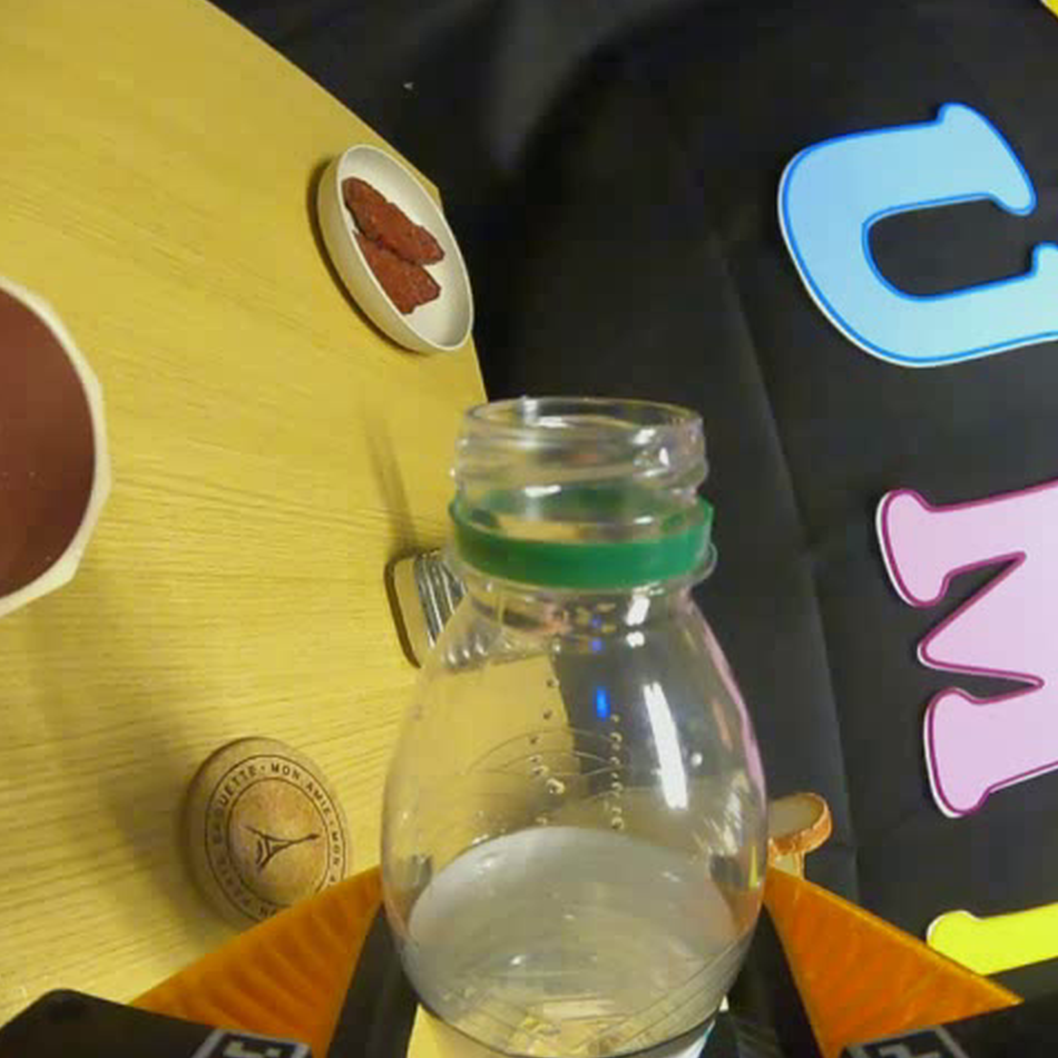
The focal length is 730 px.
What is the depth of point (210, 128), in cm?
36.0
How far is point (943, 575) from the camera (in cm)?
58.6
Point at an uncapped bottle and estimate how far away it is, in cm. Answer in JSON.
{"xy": [573, 745], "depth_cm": 9.0}
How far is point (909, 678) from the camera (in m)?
0.60
